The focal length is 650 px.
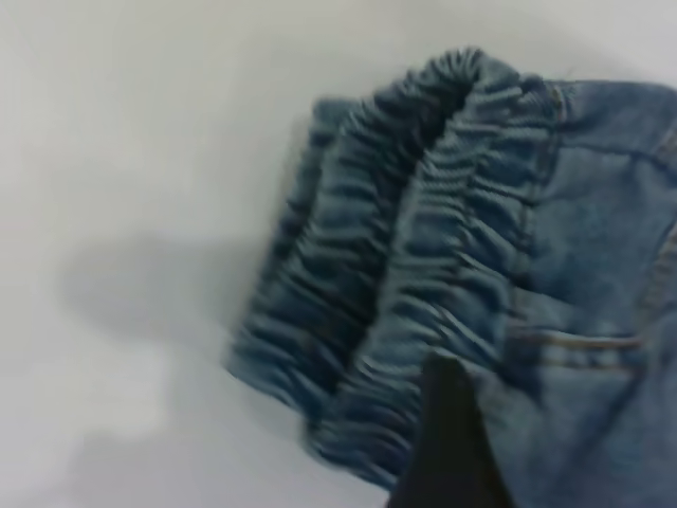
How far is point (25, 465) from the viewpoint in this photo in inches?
8.16

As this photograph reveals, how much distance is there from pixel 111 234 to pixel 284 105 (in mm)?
75

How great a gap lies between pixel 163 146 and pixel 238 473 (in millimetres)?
115

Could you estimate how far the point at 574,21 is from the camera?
269mm

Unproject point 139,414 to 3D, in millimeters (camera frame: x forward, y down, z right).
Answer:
(216, 51, -68)

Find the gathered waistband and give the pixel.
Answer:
(412, 265)

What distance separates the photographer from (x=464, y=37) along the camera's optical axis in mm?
256

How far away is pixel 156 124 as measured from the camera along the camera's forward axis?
8.83 inches

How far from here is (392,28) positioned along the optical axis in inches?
9.77

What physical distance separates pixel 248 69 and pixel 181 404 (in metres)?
0.120

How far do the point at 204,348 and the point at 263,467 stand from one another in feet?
0.149

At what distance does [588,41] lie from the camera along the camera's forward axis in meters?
0.270

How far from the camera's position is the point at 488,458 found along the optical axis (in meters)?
0.093

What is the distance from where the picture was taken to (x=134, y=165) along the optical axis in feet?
0.727

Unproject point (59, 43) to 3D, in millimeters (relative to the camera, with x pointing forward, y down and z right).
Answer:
(219, -73, -95)
